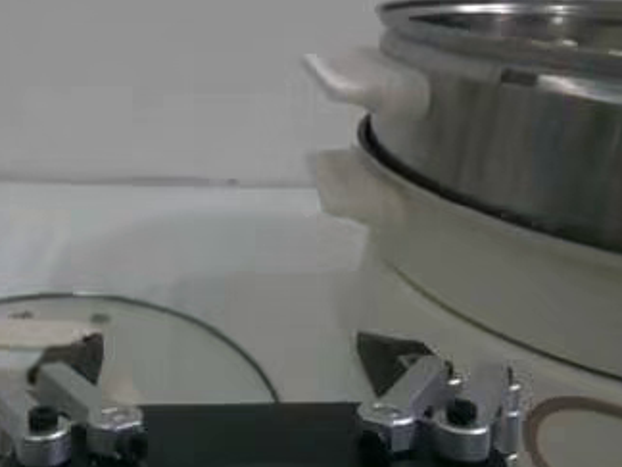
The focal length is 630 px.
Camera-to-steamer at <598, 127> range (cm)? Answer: 24.5 cm
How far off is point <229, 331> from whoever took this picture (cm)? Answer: 44.2 cm
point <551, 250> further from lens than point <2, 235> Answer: no
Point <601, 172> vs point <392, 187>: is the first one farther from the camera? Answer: no
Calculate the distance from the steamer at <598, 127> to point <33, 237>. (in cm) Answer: 45.3 cm
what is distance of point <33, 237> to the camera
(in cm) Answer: 53.2 cm
